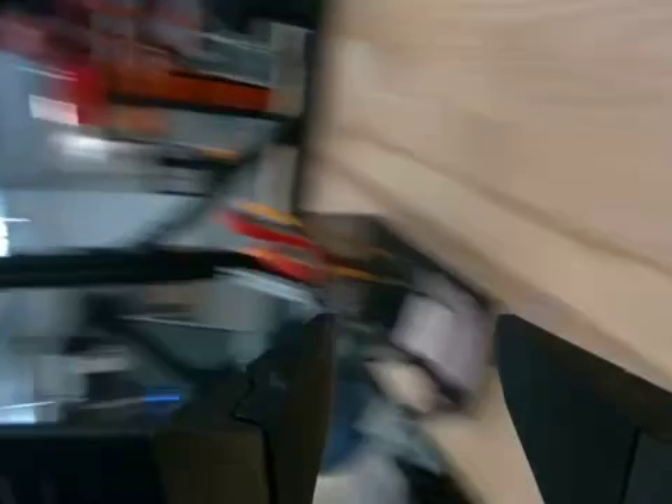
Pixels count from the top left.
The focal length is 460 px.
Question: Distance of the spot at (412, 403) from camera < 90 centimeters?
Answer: Yes

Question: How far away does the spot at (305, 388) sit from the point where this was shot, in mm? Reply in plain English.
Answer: The distance between the lens and the spot at (305, 388) is 75 millimeters.

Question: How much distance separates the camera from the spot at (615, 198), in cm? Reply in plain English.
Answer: Measured from the camera, the spot at (615, 198) is 23.3 centimeters away.

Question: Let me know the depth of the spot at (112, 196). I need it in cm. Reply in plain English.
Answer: The camera is separated from the spot at (112, 196) by 423.7 centimeters.

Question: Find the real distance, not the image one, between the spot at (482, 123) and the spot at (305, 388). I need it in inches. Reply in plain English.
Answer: The 3D distance between the spot at (482, 123) and the spot at (305, 388) comes to 11.8 inches.

